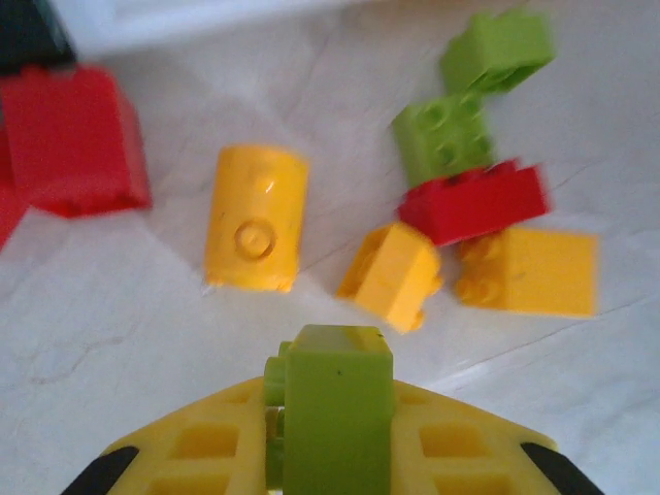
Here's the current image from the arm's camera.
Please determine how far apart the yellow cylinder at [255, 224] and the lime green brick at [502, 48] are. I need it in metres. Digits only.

0.114

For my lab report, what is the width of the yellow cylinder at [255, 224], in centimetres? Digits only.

3.1

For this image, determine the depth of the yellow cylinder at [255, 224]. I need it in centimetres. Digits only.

13.3

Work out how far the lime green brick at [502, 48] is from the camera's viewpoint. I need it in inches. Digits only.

6.0

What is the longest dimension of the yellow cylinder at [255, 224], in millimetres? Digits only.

47

